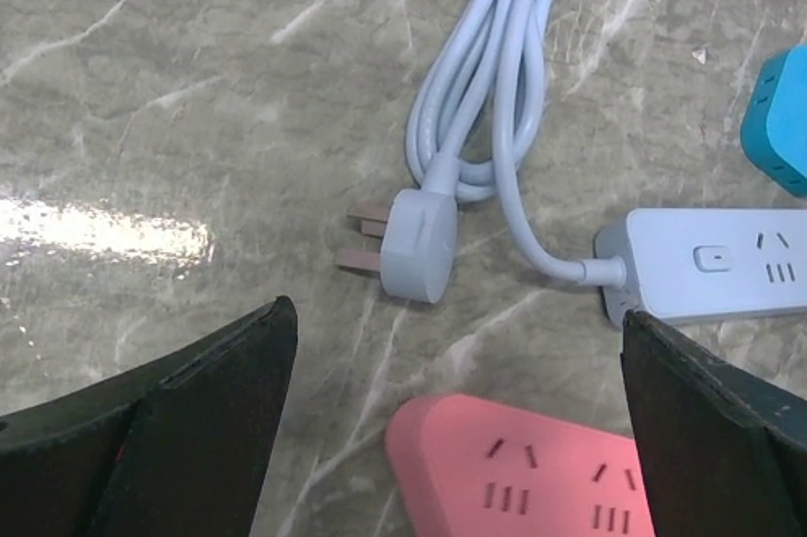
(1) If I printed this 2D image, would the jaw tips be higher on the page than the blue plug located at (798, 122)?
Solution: No.
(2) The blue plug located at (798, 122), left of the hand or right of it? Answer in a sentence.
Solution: To center on the blue plug located at (798, 122), the arm must translate right.
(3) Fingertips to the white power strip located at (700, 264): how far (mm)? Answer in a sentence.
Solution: Measured at the fingertips, my distance to the white power strip located at (700, 264) is 134 mm.
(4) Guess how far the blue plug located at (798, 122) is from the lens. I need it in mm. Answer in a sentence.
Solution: Along the camera's viewing axis, the blue plug located at (798, 122) is 304 mm out.
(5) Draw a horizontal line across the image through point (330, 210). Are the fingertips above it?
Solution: No.
